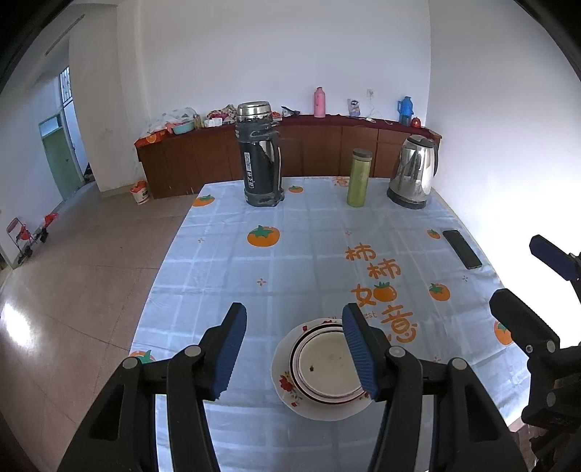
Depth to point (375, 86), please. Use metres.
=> ~1.97 m
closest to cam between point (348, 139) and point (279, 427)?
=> point (279, 427)
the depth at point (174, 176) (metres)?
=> ~2.37 m
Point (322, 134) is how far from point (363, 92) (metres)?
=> ~0.82 m
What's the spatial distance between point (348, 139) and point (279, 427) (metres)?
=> ~2.43 m
